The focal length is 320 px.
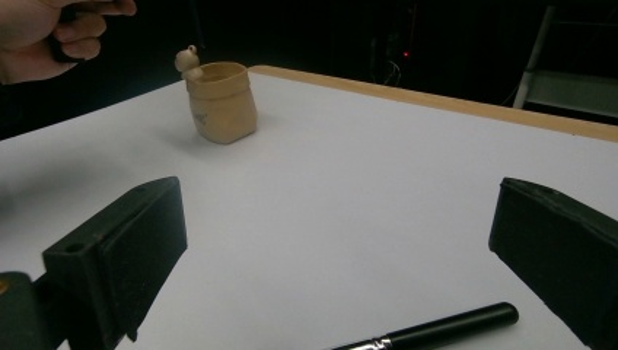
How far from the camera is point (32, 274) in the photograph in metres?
0.230

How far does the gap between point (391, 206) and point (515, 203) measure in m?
0.183

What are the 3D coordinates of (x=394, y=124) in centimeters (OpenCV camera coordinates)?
(10.5, -6.2, 38.4)

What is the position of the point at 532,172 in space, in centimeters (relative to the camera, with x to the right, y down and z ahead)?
(20.3, -0.3, 28.3)

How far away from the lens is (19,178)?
34.5 centimetres

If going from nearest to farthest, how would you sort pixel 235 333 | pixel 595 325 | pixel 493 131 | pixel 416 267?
pixel 595 325 → pixel 235 333 → pixel 416 267 → pixel 493 131

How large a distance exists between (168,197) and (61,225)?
0.267 metres

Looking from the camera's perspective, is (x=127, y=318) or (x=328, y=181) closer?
(x=127, y=318)

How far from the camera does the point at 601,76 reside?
123.6cm

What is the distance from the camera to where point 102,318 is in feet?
0.191

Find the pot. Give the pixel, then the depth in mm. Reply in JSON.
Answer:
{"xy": [220, 102], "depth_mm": 347}

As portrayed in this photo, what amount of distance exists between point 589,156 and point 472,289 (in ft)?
0.707

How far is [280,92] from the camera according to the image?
50.7 centimetres

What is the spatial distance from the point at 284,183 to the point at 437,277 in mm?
155

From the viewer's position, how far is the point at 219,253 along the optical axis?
0.234 metres

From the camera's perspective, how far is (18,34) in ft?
0.794

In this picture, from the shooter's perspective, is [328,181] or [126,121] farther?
[126,121]

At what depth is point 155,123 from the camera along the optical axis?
0.445m
